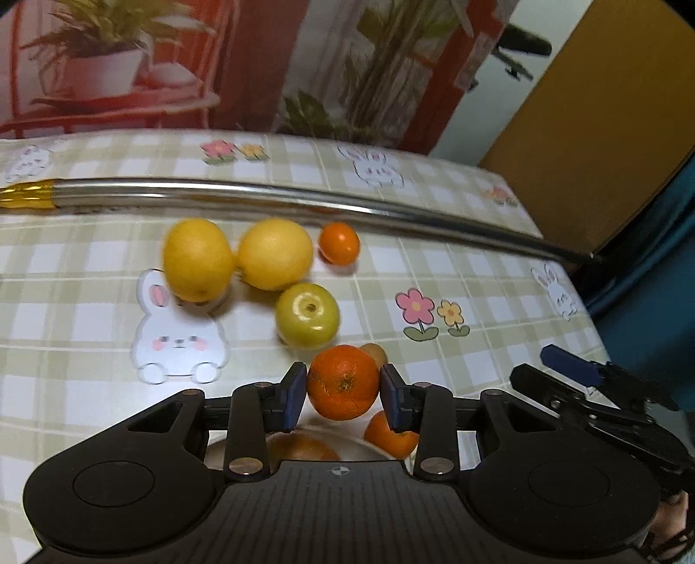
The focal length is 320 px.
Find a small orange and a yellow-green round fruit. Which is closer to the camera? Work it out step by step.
Small orange: pixel (343, 375), depth: about 13.2 cm
Yellow-green round fruit: pixel (307, 314), depth: about 20.5 cm
Depths: 13.2 < 20.5
Answer: small orange
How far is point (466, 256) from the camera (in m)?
0.349
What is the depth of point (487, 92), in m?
0.726
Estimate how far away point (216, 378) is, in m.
0.194
